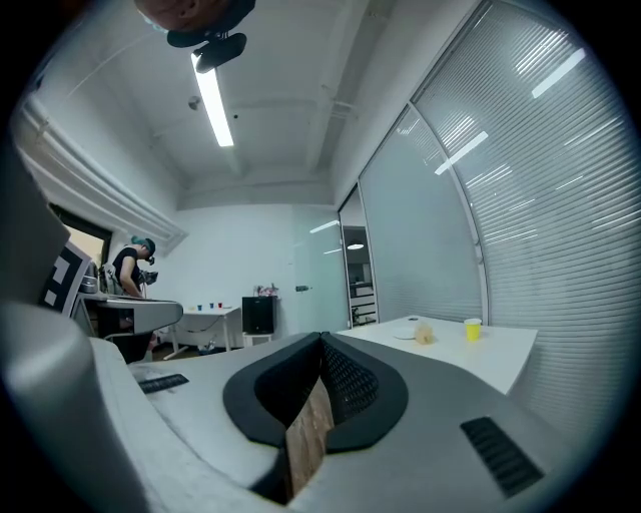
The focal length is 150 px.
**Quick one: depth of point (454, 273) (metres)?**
That's 0.72 meters.

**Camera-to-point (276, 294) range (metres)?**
The camera is 2.24 meters from point (276, 294).

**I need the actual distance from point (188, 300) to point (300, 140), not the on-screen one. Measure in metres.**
~3.30 meters

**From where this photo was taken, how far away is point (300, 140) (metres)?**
Depth: 2.32 meters.

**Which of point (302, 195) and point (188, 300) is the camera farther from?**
point (302, 195)

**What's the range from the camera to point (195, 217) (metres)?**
2.16 meters, roughly.

